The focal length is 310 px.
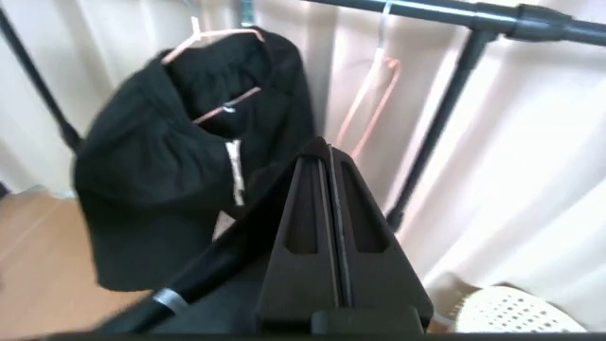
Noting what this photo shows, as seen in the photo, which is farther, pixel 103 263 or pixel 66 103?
pixel 66 103

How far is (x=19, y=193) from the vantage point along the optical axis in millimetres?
1619

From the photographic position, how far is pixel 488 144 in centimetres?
68.7

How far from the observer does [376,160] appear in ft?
2.658

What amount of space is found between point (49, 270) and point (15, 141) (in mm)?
576

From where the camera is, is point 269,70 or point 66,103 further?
point 66,103

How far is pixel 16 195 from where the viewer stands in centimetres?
160.8

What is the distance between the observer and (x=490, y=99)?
2.097 feet

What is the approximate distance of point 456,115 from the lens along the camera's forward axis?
26.91 inches

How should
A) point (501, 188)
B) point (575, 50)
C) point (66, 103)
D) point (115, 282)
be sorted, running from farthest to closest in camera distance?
1. point (66, 103)
2. point (501, 188)
3. point (115, 282)
4. point (575, 50)

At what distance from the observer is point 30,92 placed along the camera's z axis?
1003mm

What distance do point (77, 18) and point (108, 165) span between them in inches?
22.76

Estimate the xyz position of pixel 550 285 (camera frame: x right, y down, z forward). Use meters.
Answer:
(0.774, 0.354, 0.954)

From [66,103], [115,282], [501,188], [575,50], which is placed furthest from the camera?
[66,103]

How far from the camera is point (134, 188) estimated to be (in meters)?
0.451

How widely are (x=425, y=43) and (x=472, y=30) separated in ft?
0.756

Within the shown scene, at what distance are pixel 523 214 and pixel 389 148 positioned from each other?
1.299 ft

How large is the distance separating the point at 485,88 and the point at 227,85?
20.37 inches

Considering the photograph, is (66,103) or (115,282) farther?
(66,103)

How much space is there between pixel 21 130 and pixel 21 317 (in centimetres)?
74.4

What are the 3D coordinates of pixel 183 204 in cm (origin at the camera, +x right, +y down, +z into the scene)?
(-21.2, 5.7, 54.9)

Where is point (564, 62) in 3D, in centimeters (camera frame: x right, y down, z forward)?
(44.9, -18.7, 52.3)

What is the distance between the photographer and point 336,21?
55.7 centimetres
